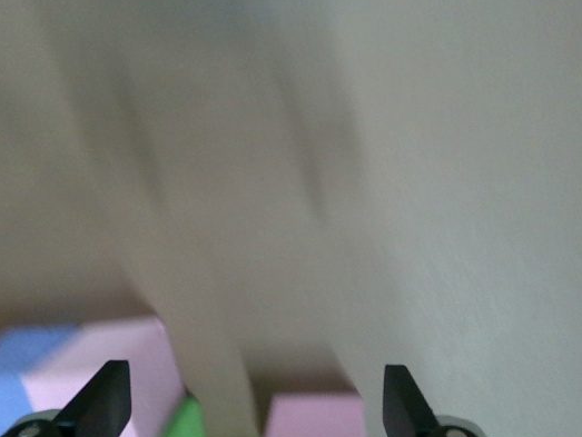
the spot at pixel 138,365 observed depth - 25.7 cm
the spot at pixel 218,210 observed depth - 26.6 cm
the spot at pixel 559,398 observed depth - 27.1 cm
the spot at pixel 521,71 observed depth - 22.8 cm
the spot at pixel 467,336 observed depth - 26.8 cm
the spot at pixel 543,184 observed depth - 24.1 cm
